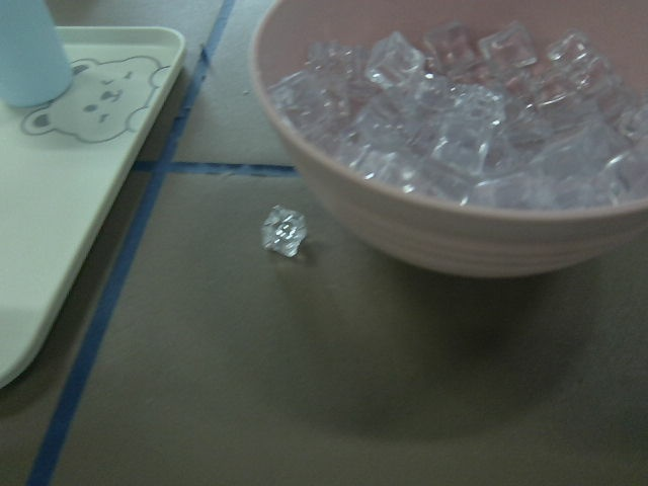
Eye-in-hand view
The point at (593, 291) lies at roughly 23.5 cm from the camera.
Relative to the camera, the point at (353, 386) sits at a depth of 21.5 cm.
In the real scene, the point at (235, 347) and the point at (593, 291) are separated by 18.0 cm, point to point.
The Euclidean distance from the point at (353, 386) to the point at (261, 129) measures 18.9 cm.
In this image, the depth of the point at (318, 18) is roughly 23.7 cm.
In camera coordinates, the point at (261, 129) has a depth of 32.3 cm.
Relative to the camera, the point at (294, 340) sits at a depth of 23.0 cm.
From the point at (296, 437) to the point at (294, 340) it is 4.5 cm.
